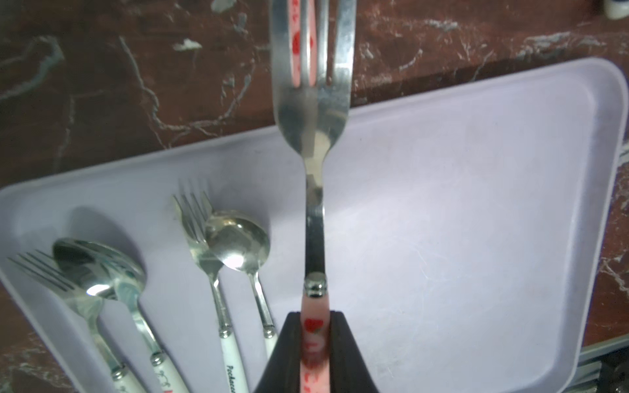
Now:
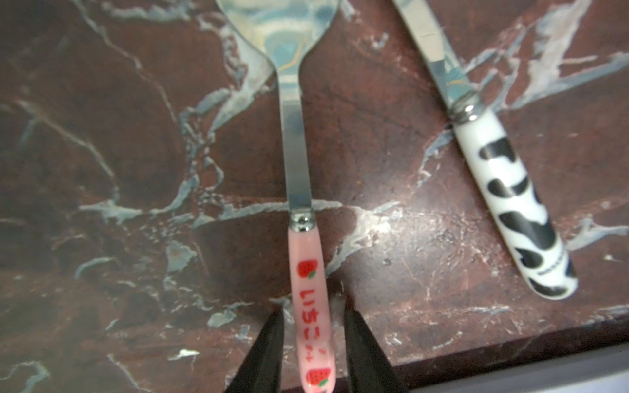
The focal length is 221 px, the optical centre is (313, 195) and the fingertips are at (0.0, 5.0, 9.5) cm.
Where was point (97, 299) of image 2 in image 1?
out of view
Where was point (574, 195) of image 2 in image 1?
out of view
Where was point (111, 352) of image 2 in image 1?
[123, 34]
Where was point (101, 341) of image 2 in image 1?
[116, 17]
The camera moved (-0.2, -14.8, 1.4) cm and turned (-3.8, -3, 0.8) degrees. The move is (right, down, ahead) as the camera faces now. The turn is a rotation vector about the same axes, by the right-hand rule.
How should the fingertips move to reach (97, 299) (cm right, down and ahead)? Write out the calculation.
Match in image 1: out of view, so can't triangulate
Depth: about 8.8 cm
Right of the camera: about -8.6 cm
Down from the camera: about 3.9 cm
Offset = (right, down, depth) - fingertips = (-8.6, 3.9, 8.8) - (0.0, 5.0, 9.5) = (-8.6, -1.1, -0.7) cm
If I closed now, would that point be between the fingertips? no
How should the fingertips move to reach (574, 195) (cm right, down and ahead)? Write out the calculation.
Match in image 1: out of view, so can't triangulate
Depth: about 8.3 cm
Right of the camera = (x - centre x) * depth / focal length = (574 - 313) * 8.3 / 221 = 9.8 cm
Down from the camera = (y - centre y) * depth / focal length = (195 - 195) * 8.3 / 221 = 0.0 cm
Offset = (right, down, depth) - fingertips = (9.8, 0.0, 8.3) - (0.0, 5.0, 9.5) = (9.8, -5.0, -1.2) cm
If I closed now, would that point be between the fingertips? no
